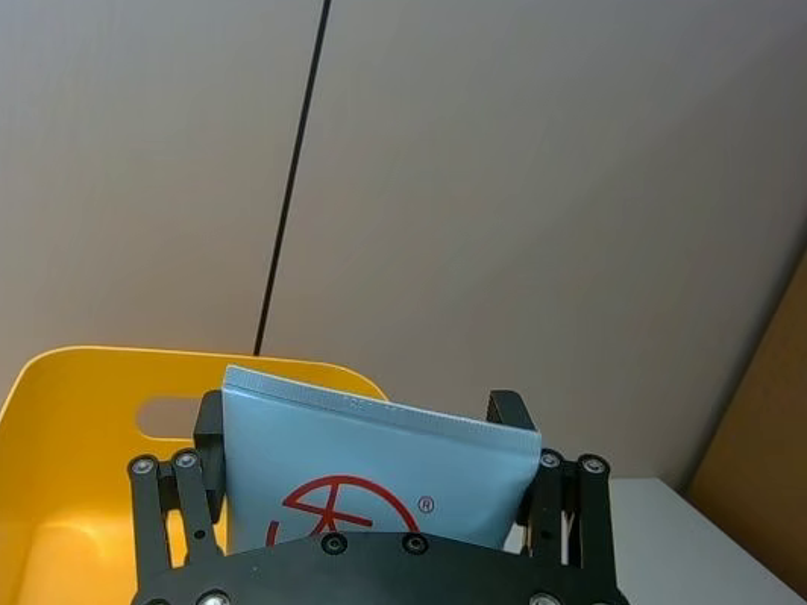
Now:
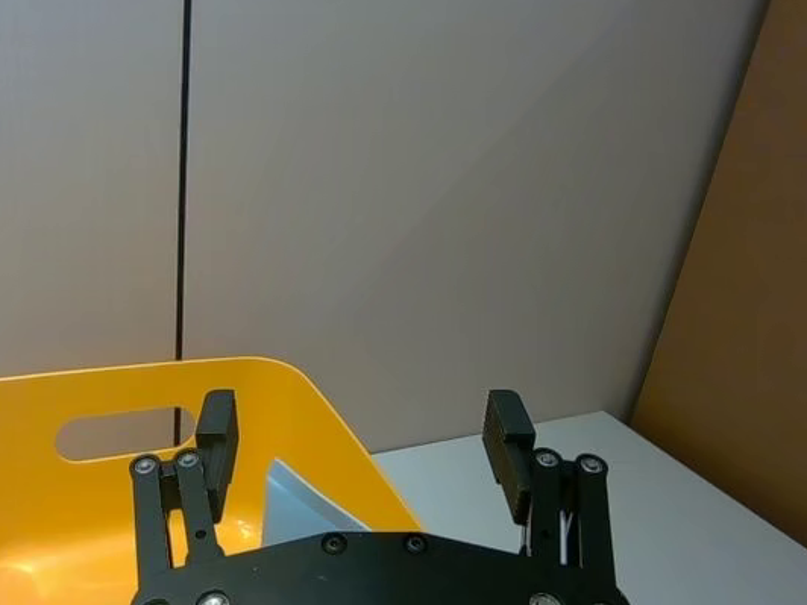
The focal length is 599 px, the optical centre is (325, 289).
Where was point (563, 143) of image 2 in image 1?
[659, 201]
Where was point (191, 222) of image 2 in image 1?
[292, 228]
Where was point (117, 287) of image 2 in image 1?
[214, 279]
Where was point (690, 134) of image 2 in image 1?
[791, 209]
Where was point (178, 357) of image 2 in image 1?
[256, 353]
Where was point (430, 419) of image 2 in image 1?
hidden
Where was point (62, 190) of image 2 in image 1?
[182, 181]
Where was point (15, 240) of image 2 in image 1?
[132, 222]
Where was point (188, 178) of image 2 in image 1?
[297, 186]
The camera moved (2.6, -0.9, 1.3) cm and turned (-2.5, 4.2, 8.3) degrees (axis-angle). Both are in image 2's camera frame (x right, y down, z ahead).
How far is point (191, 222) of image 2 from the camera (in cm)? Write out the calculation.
Match in image 1: (292, 228)
Lens distortion: small
With the camera's turn undone = (292, 228) rotated by (2.5, -4.2, -8.3) degrees = (237, 210)
Disparity in x = 237 - 191 = 46 px
Pixels from centre = 237 - 325 = -88 px
Depth = (focal length * move right - pixels from centre * move ahead) / disparity = (599 * 2.6 - (-88) * 1.3) / 46 = (1557.4 - (-114.4)) / 46 = 1671.8 / 46 = 36.3 cm
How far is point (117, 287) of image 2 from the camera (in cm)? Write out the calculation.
Match in image 1: (214, 279)
Lens distortion: small
With the camera's turn undone = (214, 279) rotated by (2.5, -4.2, -8.3) degrees = (166, 272)
Disparity in x = 166 - 117 = 49 px
Pixels from centre = 166 - 325 = -159 px
Depth = (focal length * move right - pixels from centre * move ahead) / disparity = (599 * 2.6 - (-159) * 1.3) / 49 = (1557.4 - (-206.7)) / 49 = 1764.1 / 49 = 36.0 cm
